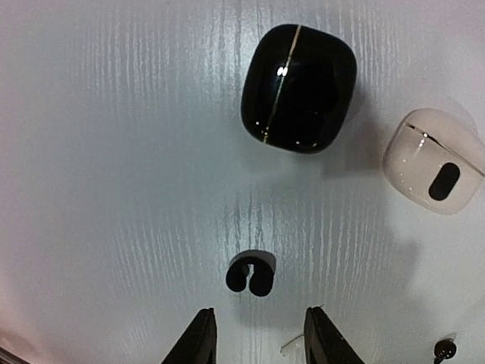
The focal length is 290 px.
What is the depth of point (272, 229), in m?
0.15
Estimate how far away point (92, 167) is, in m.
0.15
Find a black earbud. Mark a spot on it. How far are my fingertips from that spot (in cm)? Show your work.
Where the fingertips would meet: pixel (260, 321), depth: about 9.3 cm
Black earbud: pixel (264, 261), depth: about 15.9 cm
Ahead = object depth - fingertip depth = 15.9 - 9.3 = 6.6 cm
Right of the fingertips: about 0.3 cm
Down from the fingertips: about -0.2 cm
Distance = sqrt(ahead^2 + right^2 + down^2) = sqrt(6.6^2 + 0.3^2 + (-0.2)^2) = 6.6 cm
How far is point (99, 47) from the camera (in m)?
0.13
